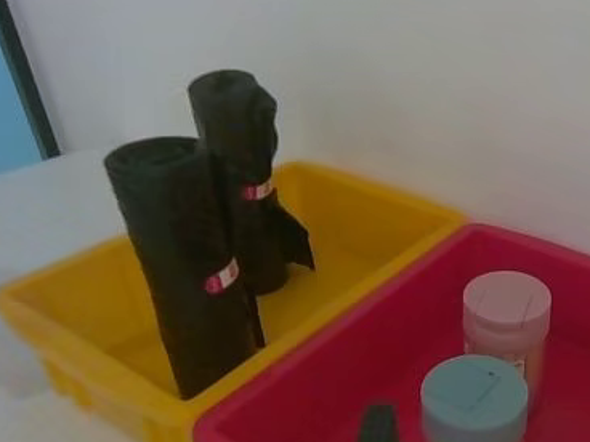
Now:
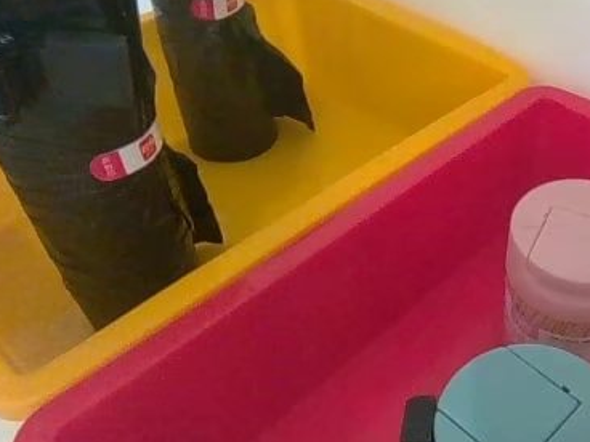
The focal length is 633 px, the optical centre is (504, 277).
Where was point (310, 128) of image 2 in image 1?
[311, 269]
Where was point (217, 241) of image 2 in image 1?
[261, 339]
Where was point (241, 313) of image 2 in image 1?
[307, 362]
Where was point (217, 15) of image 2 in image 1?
[258, 196]
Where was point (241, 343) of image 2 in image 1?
[305, 383]
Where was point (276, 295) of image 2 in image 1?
[325, 352]
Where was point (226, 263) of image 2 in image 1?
[294, 335]
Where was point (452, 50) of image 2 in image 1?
[412, 207]
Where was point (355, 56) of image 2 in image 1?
[342, 217]
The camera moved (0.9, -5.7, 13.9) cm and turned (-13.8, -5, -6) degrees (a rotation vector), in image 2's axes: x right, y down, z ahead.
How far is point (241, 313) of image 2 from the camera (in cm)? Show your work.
Match in image 1: (307, 362)
Lens distortion: small
Corrected for the turn = (307, 362) rotated by (13.8, 5, 6) degrees = (367, 191)
Parallax in x = 367 − 241 = 126 px
Pixels from centre = 367 − 504 = -137 px
Depth = (focal length × move right − pixels from centre × move ahead) ÷ parallax = (633 × 0.9 − (-137) × 13.9) ÷ 126 = (569.7 − (-1904.3)) ÷ 126 = 2474 ÷ 126 = 19.6 cm
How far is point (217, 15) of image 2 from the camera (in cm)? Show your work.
Match in image 1: (258, 196)
Lens distortion: small
Corrected for the turn = (258, 196) rotated by (13.8, 5, 6) degrees = (324, 14)
Parallax in x = 324 − 217 = 107 px
Pixels from centre = 324 − 504 = -180 px
Depth = (focal length × move right − pixels from centre × move ahead) ÷ parallax = (633 × 0.9 − (-180) × 13.9) ÷ 107 = (569.7 − (-2502)) ÷ 107 = 3071.7 ÷ 107 = 28.7 cm
